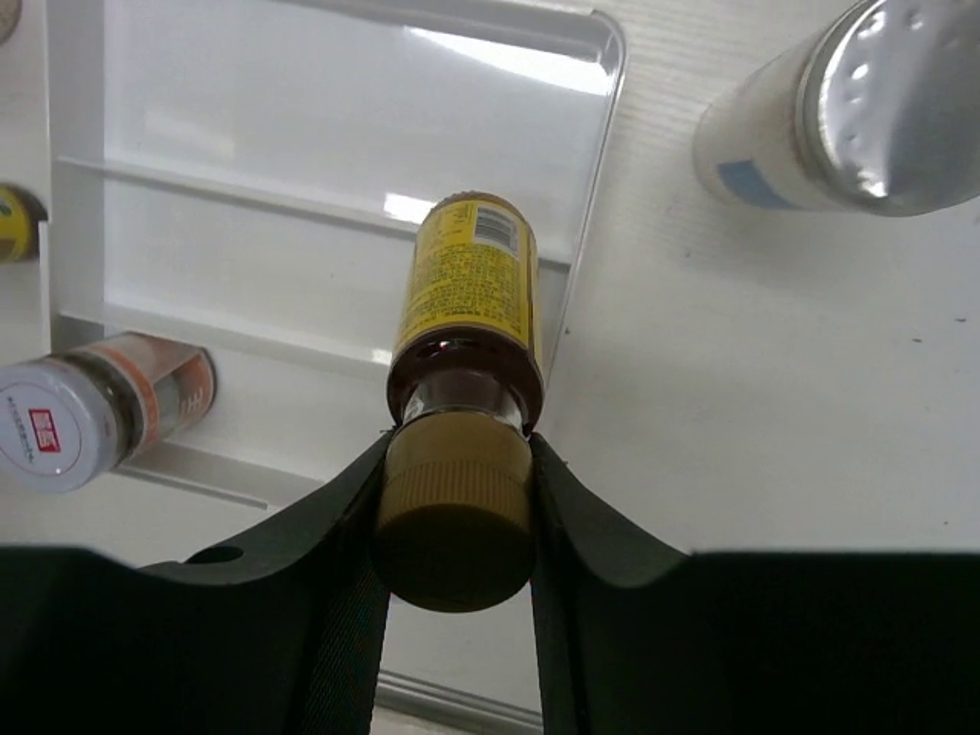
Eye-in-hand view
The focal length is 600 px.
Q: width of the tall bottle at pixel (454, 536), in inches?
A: 1.4
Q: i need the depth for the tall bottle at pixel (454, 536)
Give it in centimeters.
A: 10.1
